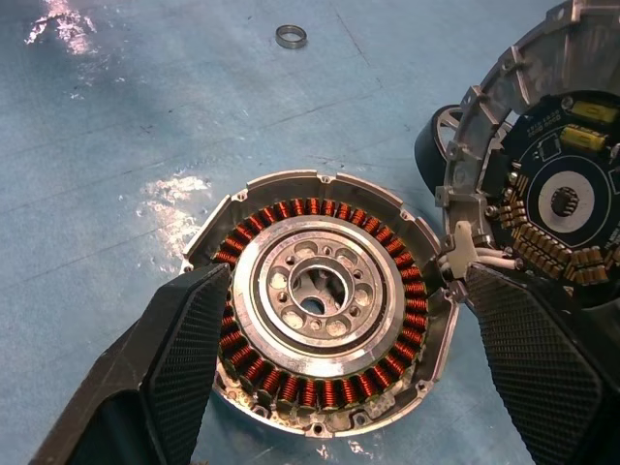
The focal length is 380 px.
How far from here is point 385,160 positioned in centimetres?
22.6

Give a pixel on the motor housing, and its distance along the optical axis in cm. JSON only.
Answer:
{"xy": [315, 300], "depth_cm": 15.6}

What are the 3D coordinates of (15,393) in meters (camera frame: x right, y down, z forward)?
(-0.104, 0.058, 0.138)

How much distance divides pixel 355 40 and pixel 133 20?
0.15 meters

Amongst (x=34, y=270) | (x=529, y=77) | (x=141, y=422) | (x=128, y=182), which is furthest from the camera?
(x=128, y=182)

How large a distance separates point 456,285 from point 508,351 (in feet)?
0.19

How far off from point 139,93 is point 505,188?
198 mm

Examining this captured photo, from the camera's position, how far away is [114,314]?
0.517 feet

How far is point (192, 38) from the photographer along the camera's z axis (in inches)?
9.98

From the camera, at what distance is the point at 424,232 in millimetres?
152

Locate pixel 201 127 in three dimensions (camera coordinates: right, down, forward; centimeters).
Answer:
(-5.7, -5.9, 21.6)

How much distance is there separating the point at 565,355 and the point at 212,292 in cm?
6.9

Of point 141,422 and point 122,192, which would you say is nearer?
point 141,422

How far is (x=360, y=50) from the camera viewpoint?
27.7 cm

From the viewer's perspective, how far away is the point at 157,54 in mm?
240

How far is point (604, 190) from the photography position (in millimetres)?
102

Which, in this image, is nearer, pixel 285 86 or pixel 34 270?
pixel 34 270

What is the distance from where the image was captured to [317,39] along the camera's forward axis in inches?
10.82
